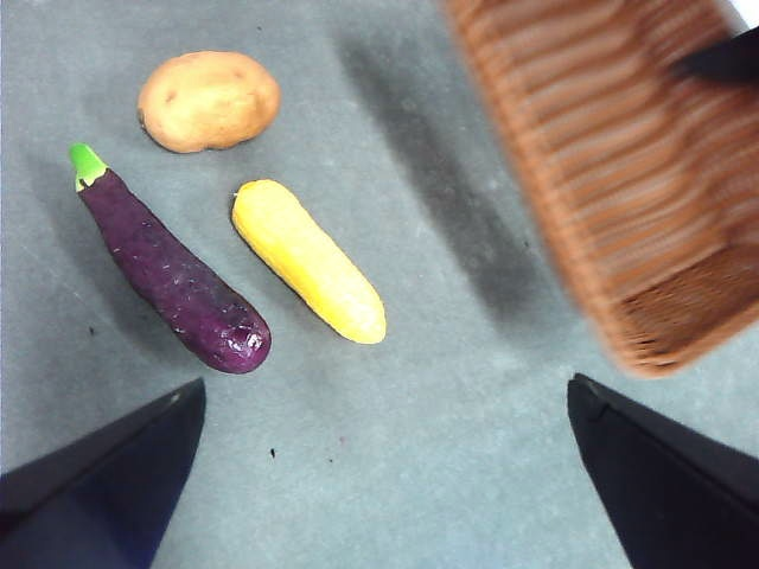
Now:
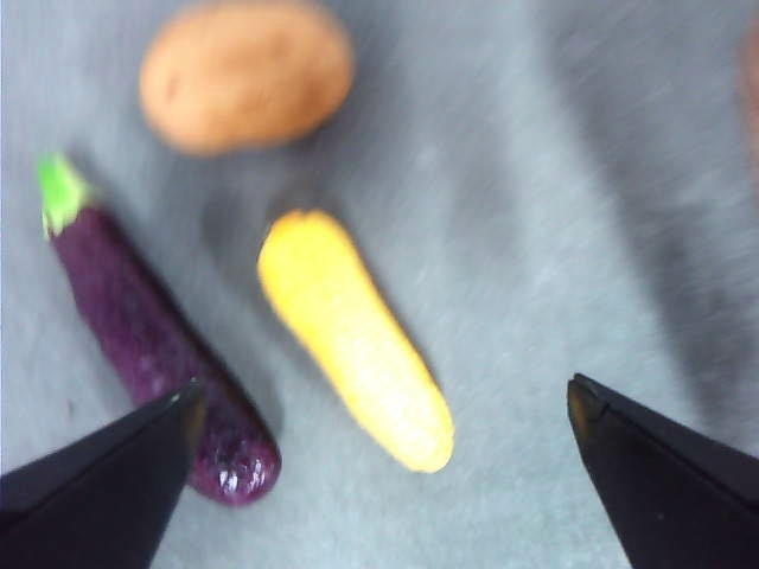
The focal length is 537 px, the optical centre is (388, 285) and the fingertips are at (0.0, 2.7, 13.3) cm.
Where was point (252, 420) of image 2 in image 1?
[246, 305]
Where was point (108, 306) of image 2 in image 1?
[131, 236]
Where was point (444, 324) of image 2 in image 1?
[361, 262]
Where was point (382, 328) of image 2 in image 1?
[328, 243]
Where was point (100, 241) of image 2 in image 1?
[123, 190]
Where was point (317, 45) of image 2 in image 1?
[261, 77]
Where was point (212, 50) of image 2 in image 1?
[198, 72]
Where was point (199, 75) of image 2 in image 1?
[190, 86]
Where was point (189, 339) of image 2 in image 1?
[192, 257]
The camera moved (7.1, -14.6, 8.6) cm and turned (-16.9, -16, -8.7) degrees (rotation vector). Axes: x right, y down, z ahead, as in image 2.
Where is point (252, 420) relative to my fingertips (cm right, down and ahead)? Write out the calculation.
Match in image 1: (246, 305)
Lens distortion: small
With the camera's turn undone = (246, 305) rotated by (16.9, 16, 8.7) degrees = (408, 134)
Shift in y = 134 − 420 = -286 px
Pixels from centre = 134 − 285 = -151 px
Depth = (focal length × move down − pixels from centre × move ahead) ÷ shift = (537 × (-14.6) − (-151) × 8.6) ÷ (-286) = (-7840.2 − (-1298.6)) ÷ (-286) = -6541.6 ÷ (-286) = 22.9 cm
Right of the camera = (x − centre x) × depth ÷ focal length = (252 − 388) × 22.9 ÷ 537 = -5.8 cm
Down from the camera = (y − centre y) × depth ÷ focal length = (420 − 285) × 22.9 ÷ 537 = 5.8 cm
From the fingertips = (right, down, depth) − fingertips = (-5.8, 5.8, 22.9) − (0.0, 2.7, 13.3) = (-5.8, 3.1, 9.6) cm
If I closed now, would that point be between the fingertips? no
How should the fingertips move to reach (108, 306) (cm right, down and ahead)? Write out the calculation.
Match in image 1: (131, 236)
Lens distortion: small
With the camera's turn undone = (131, 236) rotated by (16.9, 16, 8.7) degrees = (307, 50)
Shift in y = 50 − 306 = -256 px
Pixels from centre = 50 − 285 = -235 px
Depth = (focal length × move down − pixels from centre × move ahead) ÷ shift = (537 × (-14.6) − (-235) × 8.6) ÷ (-256) = (-7840.2 − (-2021)) ÷ (-256) = -5819.2 ÷ (-256) = 22.7 cm
Right of the camera = (x − centre x) × depth ÷ focal length = (108 − 388) × 22.7 ÷ 537 = -11.8 cm
Down from the camera = (y − centre y) × depth ÷ focal length = (306 − 285) × 22.7 ÷ 537 = 0.9 cm
From the fingertips = (right, down, depth) − fingertips = (-11.8, 0.9, 22.7) − (0.0, 2.7, 13.3) = (-11.8, -1.8, 9.4) cm
If I closed now, would that point be between the fingertips? no
